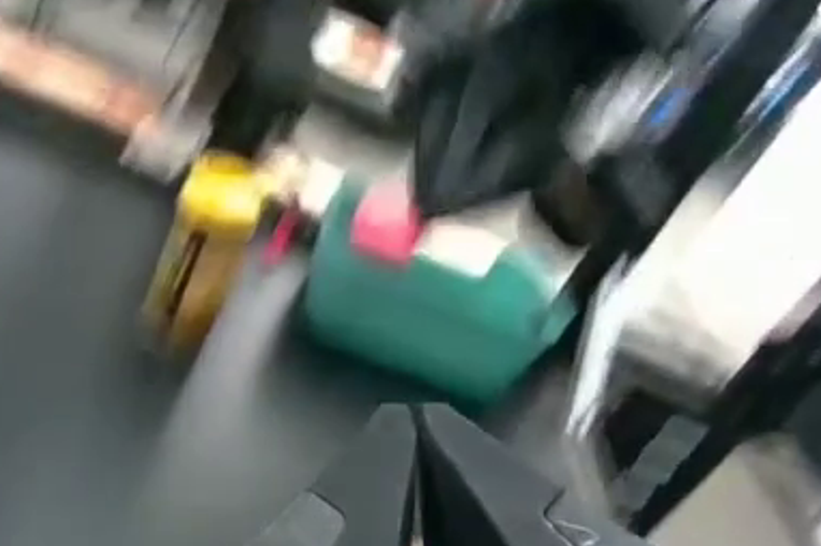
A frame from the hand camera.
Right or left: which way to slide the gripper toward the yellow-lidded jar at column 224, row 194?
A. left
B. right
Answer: A
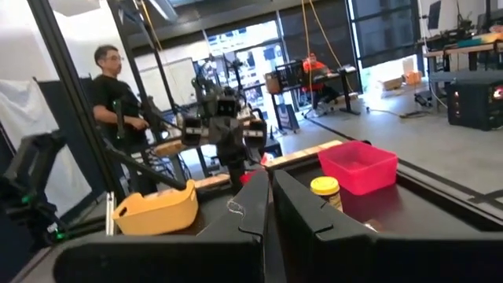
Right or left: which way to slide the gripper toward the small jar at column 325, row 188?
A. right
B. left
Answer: A
